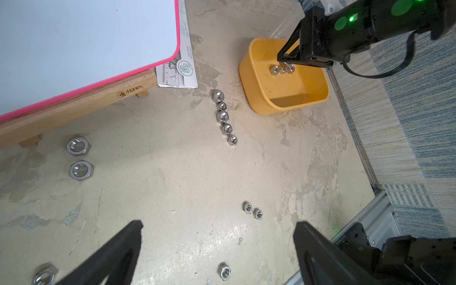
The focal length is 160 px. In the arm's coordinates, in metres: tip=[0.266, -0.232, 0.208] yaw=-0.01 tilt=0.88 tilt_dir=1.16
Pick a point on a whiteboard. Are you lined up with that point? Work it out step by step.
Whiteboard: pixel (70, 45)
Going straight down, the gripper lands at: (172, 207)
Gap right in the picture ≈ -0.133 m
Gap up in the picture ≈ 0.158 m
Picture right, in the arm's axes = (cos(yaw), sin(yaw)) = (cos(-0.01), sin(-0.01)) = (1.000, -0.010)
Picture up, in the arm's axes = (-sin(yaw), cos(yaw)) = (0.010, 1.000)
Move = gap right * picture right + gap up * picture up = -0.133 * (1.000, -0.010) + 0.158 * (0.010, 1.000) = (-0.131, 0.159) m
New position = tip + move = (0.266, -0.232) + (-0.131, 0.159) = (0.135, -0.073) m
Distance to move = sqrt((-0.131)^2 + 0.159^2) = 0.206 m
Lined up (within 0.02 m)? 0.206 >= 0.02, so no
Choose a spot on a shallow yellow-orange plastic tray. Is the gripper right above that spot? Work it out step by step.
Shallow yellow-orange plastic tray: pixel (282, 92)
Going straight down, the gripper lands at: (172, 207)
Gap right in the picture ≈ 0.264 m
Gap up in the picture ≈ 0.265 m
Picture right, in the arm's axes = (cos(yaw), sin(yaw)) = (cos(-0.01), sin(-0.01)) = (1.000, -0.010)
Picture up, in the arm's axes = (-sin(yaw), cos(yaw)) = (0.010, 1.000)
Move = gap right * picture right + gap up * picture up = 0.264 * (1.000, -0.010) + 0.265 * (0.010, 1.000) = (0.267, 0.262) m
New position = tip + move = (0.266, -0.232) + (0.267, 0.262) = (0.533, 0.030) m
Distance to move = sqrt(0.267^2 + 0.262^2) = 0.374 m
Lined up (within 0.02 m)? 0.374 >= 0.02, so no
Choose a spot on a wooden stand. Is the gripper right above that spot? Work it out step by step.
Wooden stand: pixel (110, 93)
Going straight down, the gripper lands at: (172, 207)
Gap right in the picture ≈ -0.099 m
Gap up in the picture ≈ 0.135 m
Picture right, in the arm's axes = (cos(yaw), sin(yaw)) = (cos(-0.01), sin(-0.01)) = (1.000, -0.010)
Picture up, in the arm's axes = (-sin(yaw), cos(yaw)) = (0.010, 1.000)
Move = gap right * picture right + gap up * picture up = -0.099 * (1.000, -0.010) + 0.135 * (0.010, 1.000) = (-0.098, 0.136) m
New position = tip + move = (0.266, -0.232) + (-0.098, 0.136) = (0.168, -0.096) m
Distance to move = sqrt((-0.098)^2 + 0.136^2) = 0.168 m
Lined up (within 0.02 m)? 0.168 >= 0.02, so no
